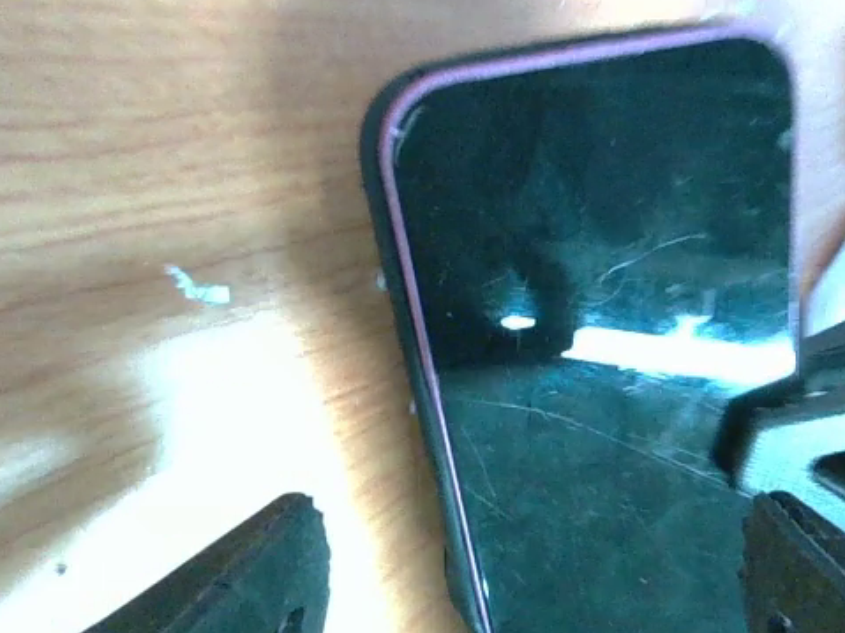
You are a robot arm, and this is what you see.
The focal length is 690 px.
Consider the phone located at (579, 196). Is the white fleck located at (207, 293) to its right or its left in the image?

Left

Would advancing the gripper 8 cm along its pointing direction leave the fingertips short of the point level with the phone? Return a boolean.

False

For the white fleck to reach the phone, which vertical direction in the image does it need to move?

Up

